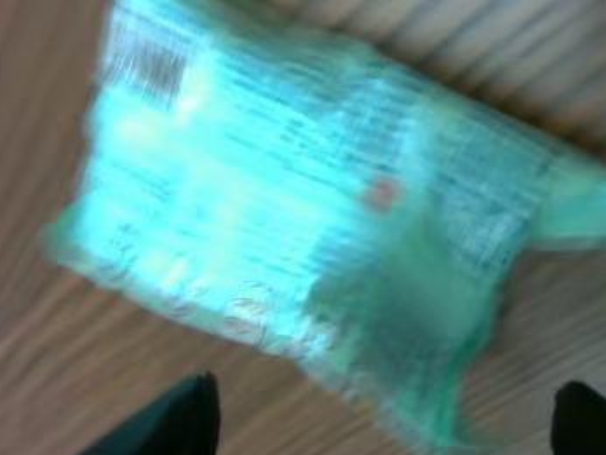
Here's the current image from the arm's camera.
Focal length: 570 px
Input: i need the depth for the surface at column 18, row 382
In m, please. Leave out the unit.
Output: 0.238
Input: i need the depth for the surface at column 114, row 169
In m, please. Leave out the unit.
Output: 0.140
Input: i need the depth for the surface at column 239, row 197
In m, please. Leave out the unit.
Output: 0.129
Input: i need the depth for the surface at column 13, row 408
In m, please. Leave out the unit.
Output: 0.246
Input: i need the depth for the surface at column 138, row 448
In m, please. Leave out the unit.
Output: 0.073
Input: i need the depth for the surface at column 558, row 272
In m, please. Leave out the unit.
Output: 0.123
